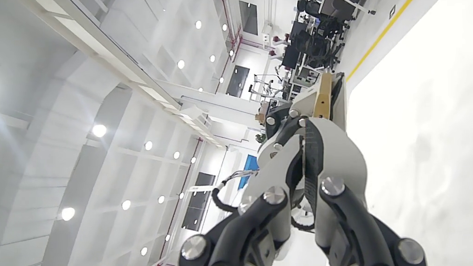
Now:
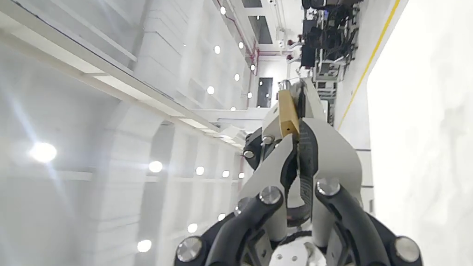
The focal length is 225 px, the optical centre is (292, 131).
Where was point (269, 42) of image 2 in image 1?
[255, 32]
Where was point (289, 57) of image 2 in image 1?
[271, 52]
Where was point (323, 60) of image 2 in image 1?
[304, 65]
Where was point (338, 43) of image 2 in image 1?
[322, 52]
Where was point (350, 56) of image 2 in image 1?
[331, 68]
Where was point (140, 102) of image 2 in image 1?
[99, 57]
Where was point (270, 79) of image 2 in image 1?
[247, 70]
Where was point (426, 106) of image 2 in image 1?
[402, 128]
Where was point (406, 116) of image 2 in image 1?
[380, 134]
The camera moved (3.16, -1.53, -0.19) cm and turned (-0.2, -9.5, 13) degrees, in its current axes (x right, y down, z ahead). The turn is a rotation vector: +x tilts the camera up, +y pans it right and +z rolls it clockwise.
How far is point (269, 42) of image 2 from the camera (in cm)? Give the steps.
Match in image 1: (255, 32)
Lens distortion: small
Without the rotation = (255, 32) rotated by (0.2, 9.5, -13) degrees = (271, 40)
Disparity in x = 271 - 269 = 2 px, too small to triangulate
Estimated depth ≈ 662.0 cm
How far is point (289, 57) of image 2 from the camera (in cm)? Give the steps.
Match in image 1: (271, 52)
Lens distortion: small
Without the rotation = (271, 52) rotated by (0.2, 9.5, -13) degrees = (291, 54)
Disparity in y = 54 - 57 = -3 px, too small to triangulate
Estimated depth ≈ 638.9 cm
